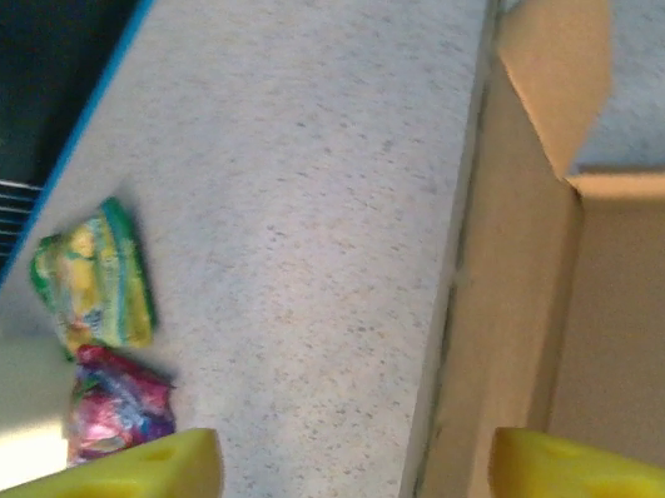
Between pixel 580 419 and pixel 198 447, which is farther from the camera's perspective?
pixel 580 419

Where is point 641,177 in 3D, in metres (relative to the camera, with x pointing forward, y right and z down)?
(0.237, 0.153, -0.036)

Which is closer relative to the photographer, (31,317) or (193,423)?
(193,423)

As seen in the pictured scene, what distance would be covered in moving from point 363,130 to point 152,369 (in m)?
0.284

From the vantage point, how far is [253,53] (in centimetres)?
38.8

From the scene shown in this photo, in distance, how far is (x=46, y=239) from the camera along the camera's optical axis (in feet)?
1.629

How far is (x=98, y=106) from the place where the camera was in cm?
50.3

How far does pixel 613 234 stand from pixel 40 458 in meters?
0.523

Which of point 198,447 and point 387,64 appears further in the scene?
point 387,64

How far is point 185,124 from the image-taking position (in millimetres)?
428

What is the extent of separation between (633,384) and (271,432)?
243 mm

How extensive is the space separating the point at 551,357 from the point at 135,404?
0.326 meters

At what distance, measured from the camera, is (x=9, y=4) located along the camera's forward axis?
43.2cm

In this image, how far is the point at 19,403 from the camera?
17.47 inches

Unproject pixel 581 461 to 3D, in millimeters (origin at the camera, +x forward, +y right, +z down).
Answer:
(72, 38, 33)

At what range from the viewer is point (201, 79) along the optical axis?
0.420 m

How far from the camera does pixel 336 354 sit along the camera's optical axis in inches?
13.10

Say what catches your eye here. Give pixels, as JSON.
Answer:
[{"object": "upright box wall", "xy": [497, 293]}]
